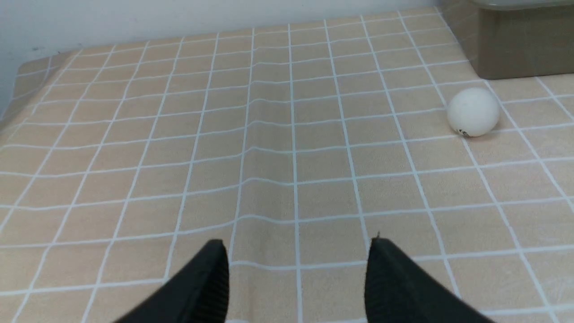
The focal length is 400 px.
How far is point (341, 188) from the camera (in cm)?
32.2
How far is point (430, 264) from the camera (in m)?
0.264
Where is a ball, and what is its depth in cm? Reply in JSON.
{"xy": [473, 110], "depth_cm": 32.5}
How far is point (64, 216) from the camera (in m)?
0.332
